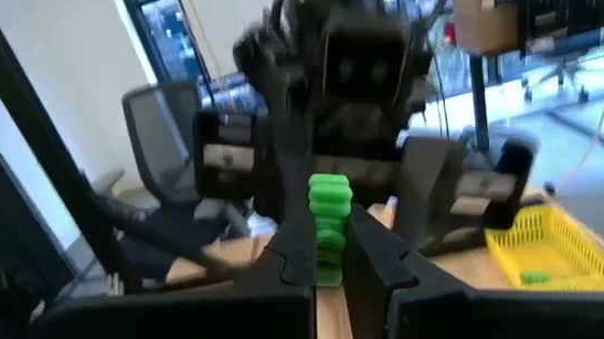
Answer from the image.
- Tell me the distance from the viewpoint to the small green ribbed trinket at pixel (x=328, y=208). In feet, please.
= 0.3
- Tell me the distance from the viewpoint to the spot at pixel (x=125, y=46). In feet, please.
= 10.4
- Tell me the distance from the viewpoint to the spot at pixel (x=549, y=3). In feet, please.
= 5.7
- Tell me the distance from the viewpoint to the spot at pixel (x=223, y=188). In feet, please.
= 0.7
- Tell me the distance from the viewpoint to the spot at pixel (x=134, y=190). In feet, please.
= 11.7
